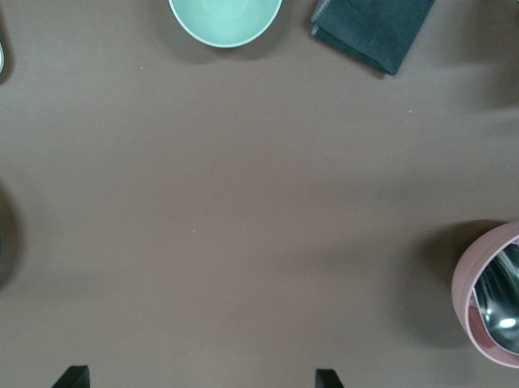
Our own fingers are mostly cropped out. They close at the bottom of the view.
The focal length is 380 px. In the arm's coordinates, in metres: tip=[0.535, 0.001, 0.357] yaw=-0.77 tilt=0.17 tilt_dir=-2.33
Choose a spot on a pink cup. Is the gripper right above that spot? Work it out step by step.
Pink cup: at (479, 254)
Spot straight below the gripper: (219, 206)
Error right in the image ≈ 0.320 m
Error up in the image ≈ -0.051 m
Image right, in the arm's axes = (cos(yaw), sin(yaw)) = (cos(-0.77), sin(-0.77)) = (0.718, -0.696)
Image up, in the arm's axes = (-sin(yaw), cos(yaw)) = (0.696, 0.718)
Move = error right × image right + error up × image up = 0.320 × (0.718, -0.696) + (-0.051) × (0.696, 0.718) = (0.194, -0.259) m
New position = tip + move = (0.535, 0.001) + (0.194, -0.259) = (0.729, -0.258) m
Distance to move = √(0.194² + (-0.259)²) = 0.324 m
Lined up (within 0.02 m)? 0.324 ≥ 0.02, so no
